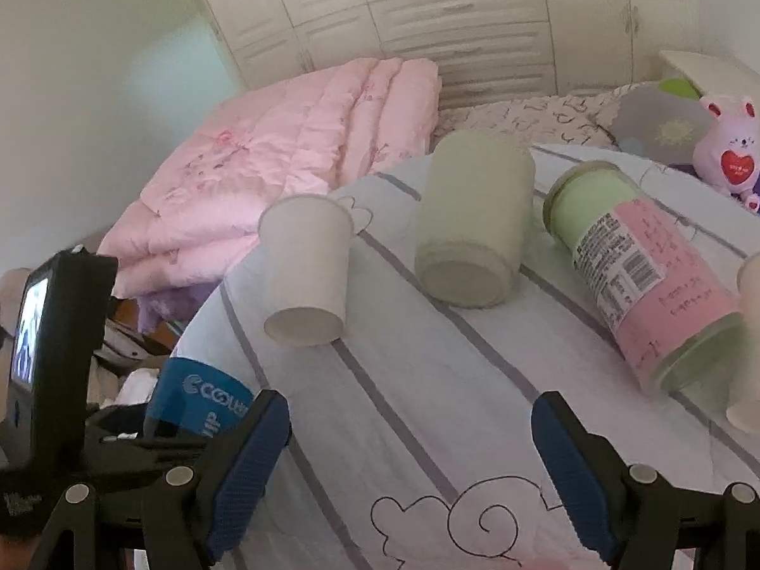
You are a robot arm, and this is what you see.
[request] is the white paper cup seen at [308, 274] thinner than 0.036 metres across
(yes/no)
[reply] no
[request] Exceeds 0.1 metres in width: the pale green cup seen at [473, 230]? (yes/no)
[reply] no
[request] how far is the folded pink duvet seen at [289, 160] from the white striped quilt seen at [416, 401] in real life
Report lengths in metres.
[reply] Looks like 0.799 metres.
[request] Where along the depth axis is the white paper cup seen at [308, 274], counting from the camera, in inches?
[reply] Roughly 9.3 inches.
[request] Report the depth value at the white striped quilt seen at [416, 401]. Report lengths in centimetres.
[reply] I'd say 21.7 centimetres.
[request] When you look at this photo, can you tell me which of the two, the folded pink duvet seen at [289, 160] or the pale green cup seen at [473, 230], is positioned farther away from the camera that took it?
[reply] The folded pink duvet is farther.
